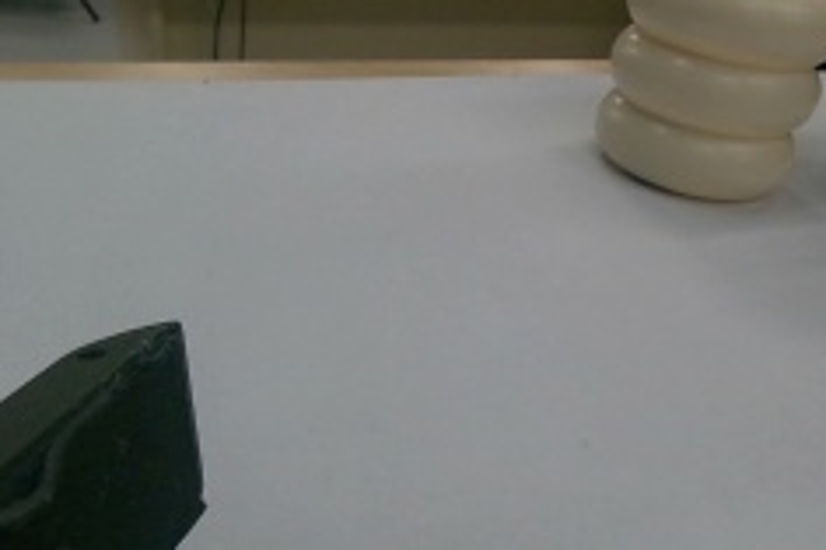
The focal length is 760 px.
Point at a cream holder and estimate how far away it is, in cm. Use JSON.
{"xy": [729, 40], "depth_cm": 33.3}
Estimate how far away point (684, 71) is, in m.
0.35
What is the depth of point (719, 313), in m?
0.29
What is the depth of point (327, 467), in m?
0.19
